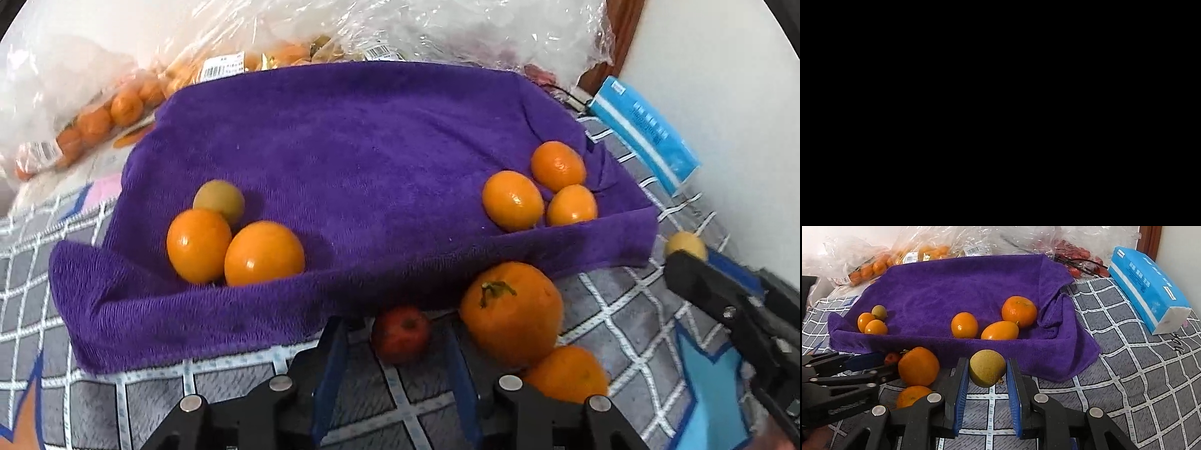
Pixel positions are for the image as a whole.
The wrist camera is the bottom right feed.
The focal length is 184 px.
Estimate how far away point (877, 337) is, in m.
0.192
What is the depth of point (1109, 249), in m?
0.332
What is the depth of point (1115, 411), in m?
0.120
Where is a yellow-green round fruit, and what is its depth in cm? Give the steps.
Pixel: (986, 367)
Edges: (987, 349), (987, 387)
Apparent size = 387 − 349 = 38 px
Real size ≈ 2.4 cm
Depth = focal length × real size ÷ apparent size = 184 × 2.4 ÷ 38 = 11.6 cm
